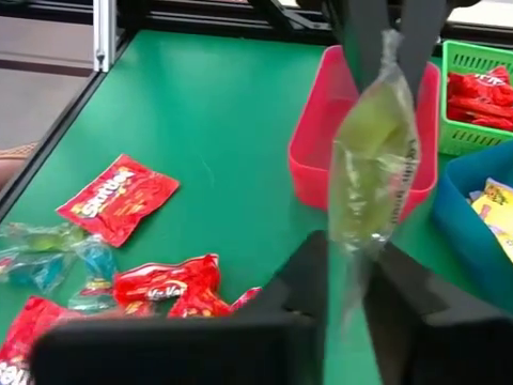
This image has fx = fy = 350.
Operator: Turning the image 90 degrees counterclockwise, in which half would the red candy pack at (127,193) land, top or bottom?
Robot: Bottom
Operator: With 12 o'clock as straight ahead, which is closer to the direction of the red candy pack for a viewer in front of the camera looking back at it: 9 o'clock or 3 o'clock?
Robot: 3 o'clock
